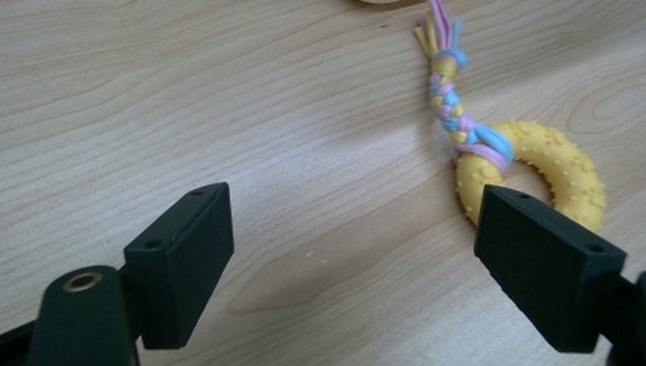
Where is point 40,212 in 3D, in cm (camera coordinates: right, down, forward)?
(-12.0, 1.2, 13.9)

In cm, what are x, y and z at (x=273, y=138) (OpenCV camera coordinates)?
(-2.5, -2.3, 16.5)

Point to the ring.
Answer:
(549, 163)

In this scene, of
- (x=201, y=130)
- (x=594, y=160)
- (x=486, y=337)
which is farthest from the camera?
(x=594, y=160)

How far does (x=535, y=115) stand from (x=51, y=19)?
0.274m

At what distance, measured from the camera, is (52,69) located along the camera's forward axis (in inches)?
6.52

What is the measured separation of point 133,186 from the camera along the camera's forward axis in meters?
0.148

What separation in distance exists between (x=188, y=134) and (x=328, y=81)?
3.10 inches

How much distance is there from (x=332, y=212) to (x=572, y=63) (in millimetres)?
187

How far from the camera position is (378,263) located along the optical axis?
0.148 metres

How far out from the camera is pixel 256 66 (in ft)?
0.592

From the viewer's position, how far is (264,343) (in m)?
0.130

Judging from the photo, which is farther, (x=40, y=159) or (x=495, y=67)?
(x=495, y=67)

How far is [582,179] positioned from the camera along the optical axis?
0.503ft

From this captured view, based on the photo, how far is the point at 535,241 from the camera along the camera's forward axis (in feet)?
0.242

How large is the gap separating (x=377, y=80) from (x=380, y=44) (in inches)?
1.04

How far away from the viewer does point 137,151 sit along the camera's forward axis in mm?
155

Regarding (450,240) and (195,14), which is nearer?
(450,240)
